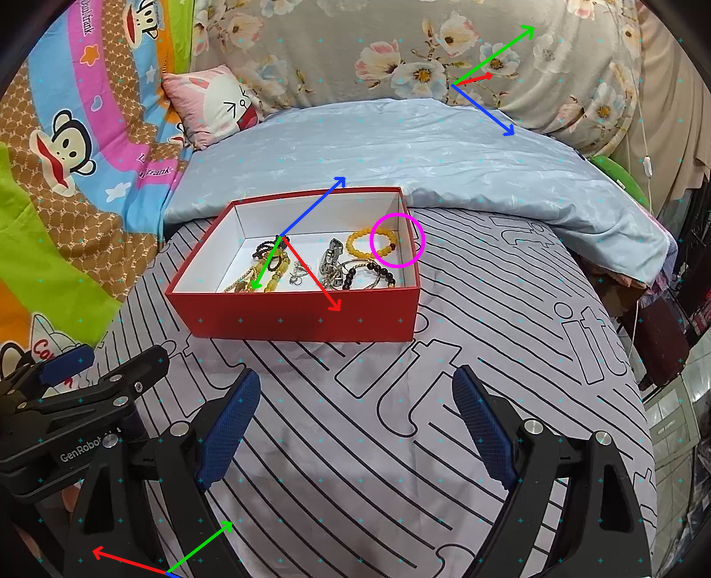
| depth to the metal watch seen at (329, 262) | 12.3 inches |
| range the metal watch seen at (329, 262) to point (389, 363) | 5.5 inches |
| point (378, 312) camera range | 8.4 inches |
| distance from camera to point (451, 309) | 10.3 inches |
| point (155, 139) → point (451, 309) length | 33.5 inches |
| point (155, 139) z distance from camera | 20.6 inches |
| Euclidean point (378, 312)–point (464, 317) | 3.8 inches |
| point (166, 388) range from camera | 8.5 inches |
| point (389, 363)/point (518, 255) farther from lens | Point (518, 255) |
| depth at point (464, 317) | 10.0 inches |
